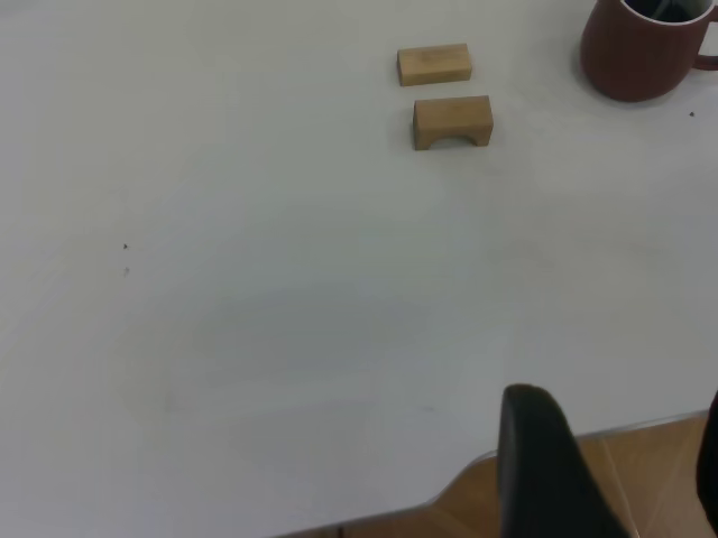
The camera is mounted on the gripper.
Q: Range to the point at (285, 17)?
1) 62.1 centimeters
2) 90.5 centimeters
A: 1
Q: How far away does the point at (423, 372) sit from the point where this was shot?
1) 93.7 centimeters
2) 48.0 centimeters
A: 2
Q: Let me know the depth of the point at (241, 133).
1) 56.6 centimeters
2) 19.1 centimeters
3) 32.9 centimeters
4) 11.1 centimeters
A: 1
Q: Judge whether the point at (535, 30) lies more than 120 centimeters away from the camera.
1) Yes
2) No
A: 2
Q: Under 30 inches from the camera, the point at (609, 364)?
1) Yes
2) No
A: 1
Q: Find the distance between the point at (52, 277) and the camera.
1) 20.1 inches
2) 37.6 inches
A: 1
